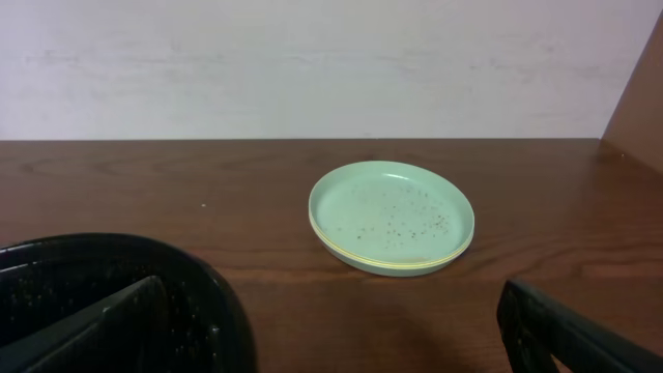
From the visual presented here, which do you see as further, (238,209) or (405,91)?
(405,91)

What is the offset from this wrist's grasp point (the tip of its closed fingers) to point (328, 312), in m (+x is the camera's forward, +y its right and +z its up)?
(0.199, 0.001, -0.076)

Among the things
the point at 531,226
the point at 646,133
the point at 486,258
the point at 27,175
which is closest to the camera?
the point at 486,258

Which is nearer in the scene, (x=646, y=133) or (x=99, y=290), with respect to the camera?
(x=99, y=290)

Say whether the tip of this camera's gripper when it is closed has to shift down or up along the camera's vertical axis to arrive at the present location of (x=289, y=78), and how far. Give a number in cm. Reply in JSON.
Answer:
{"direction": "up", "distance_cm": 21.6}

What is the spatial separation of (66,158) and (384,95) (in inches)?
21.31

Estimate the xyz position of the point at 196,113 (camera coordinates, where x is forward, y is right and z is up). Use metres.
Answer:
(0.594, -0.234, 0.127)

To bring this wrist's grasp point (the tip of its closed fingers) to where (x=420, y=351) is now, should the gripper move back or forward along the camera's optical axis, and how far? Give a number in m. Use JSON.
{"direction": "forward", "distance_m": 0.167}

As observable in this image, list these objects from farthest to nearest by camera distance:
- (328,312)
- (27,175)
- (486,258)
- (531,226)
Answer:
(27,175) → (531,226) → (486,258) → (328,312)

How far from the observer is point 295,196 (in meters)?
0.454

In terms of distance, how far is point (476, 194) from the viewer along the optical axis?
462mm

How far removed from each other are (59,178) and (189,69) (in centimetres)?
25.4

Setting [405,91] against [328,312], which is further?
[405,91]

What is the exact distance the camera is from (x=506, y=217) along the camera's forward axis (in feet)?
1.368

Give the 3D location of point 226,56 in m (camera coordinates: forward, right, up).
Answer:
(0.547, -0.167, 0.210)

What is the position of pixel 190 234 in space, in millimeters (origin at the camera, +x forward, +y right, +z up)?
(383, -158, -57)

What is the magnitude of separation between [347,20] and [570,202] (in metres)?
0.415

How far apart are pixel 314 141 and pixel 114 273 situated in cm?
38.0

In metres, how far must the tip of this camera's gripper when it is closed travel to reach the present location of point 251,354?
0.196

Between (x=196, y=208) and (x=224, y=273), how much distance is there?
129 millimetres

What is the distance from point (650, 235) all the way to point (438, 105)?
13.47 inches

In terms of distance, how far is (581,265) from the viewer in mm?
344

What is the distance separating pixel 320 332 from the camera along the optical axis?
0.909 feet

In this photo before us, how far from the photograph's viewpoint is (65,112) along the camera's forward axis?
1.917 feet

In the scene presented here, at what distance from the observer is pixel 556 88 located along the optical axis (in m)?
0.592

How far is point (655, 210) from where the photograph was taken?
0.431m

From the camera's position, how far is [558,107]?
609 mm
